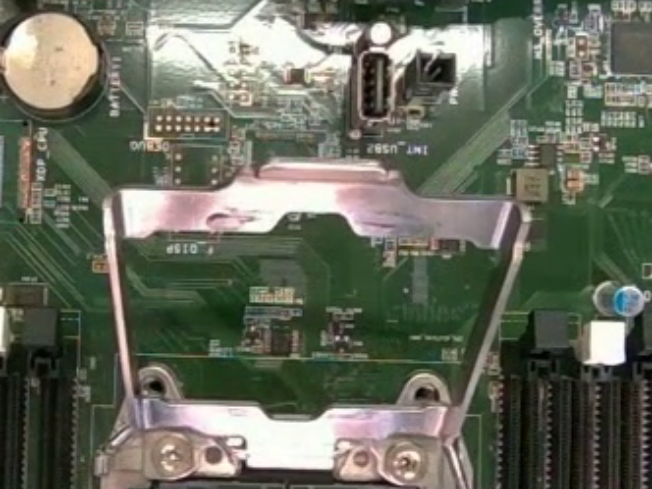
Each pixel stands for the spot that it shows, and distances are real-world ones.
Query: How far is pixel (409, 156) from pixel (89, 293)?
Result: Roughly 7.2 centimeters.
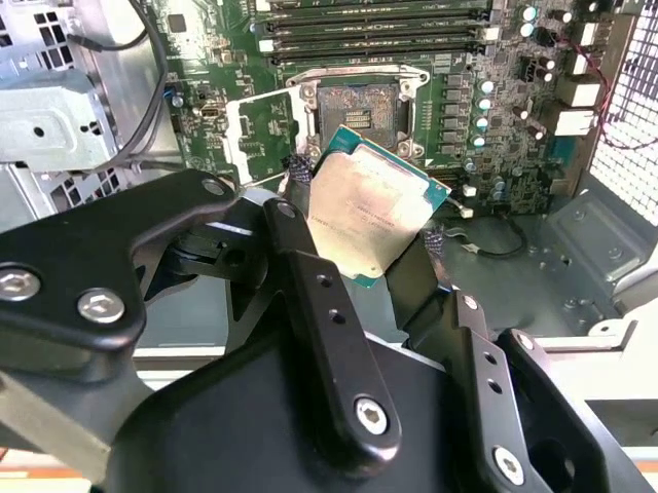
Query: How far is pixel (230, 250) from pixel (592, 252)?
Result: Roughly 24.3 centimeters.
